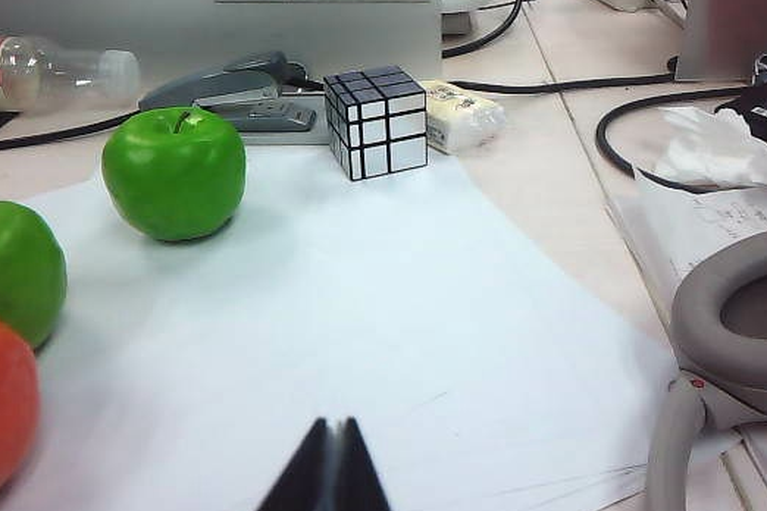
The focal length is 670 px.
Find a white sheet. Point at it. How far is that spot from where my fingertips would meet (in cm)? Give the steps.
Where the fingertips would meet: pixel (334, 426), depth: about 9.6 cm
White sheet: pixel (359, 314), depth: about 34.2 cm
Ahead = object depth - fingertip depth = 34.2 - 9.6 = 24.6 cm
Right of the fingertips: about -1.0 cm
Down from the fingertips: about 3.9 cm
Distance = sqrt(ahead^2 + right^2 + down^2) = sqrt(24.6^2 + (-1.0)^2 + 3.9^2) = 24.9 cm
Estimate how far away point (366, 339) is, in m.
0.327
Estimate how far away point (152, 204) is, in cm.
37.3
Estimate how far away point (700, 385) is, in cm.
26.1
